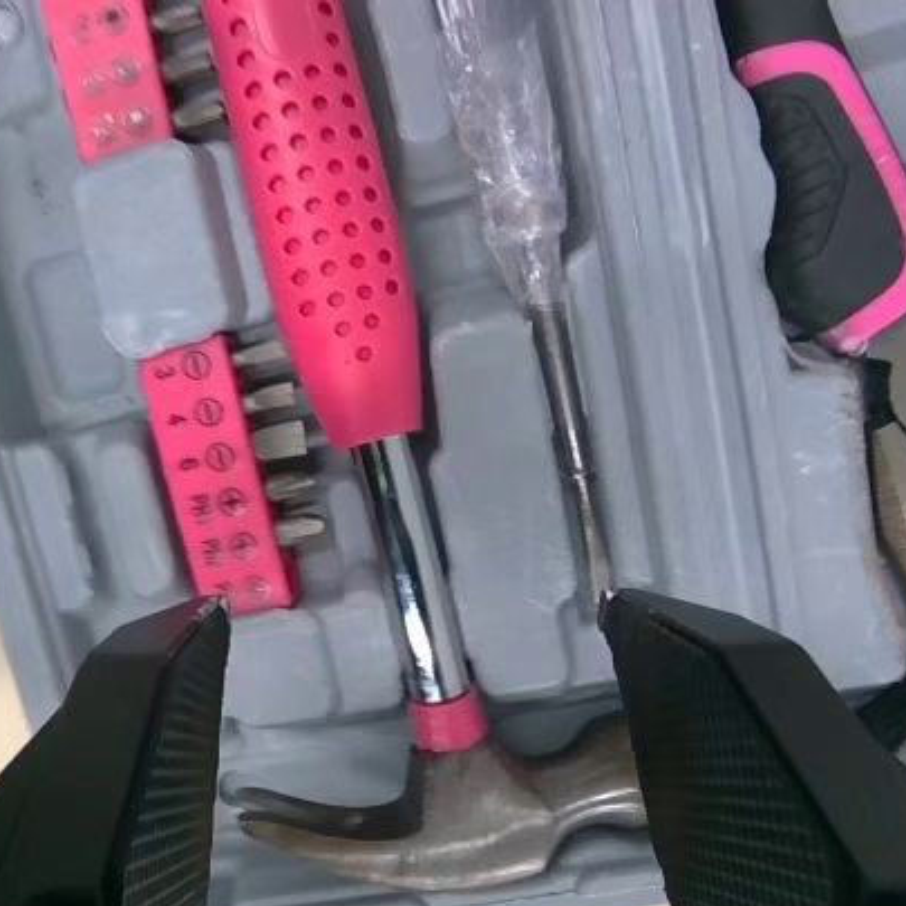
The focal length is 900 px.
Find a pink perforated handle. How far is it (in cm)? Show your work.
Pixel: (294, 95)
Edge pixels: (258, 229), (390, 196)
Size in pixels = √((390 - 258)² + (229 - 196)²) = 136 px
Physical size ≈ 2.1 cm
Distance = focal length × physical size / size in pixels = 900 × 2.1 / 136 = 13.9 cm
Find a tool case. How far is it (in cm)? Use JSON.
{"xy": [54, 269], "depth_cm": 15.6}
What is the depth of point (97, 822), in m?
0.063
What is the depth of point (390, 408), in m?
0.142
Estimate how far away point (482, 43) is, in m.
0.136
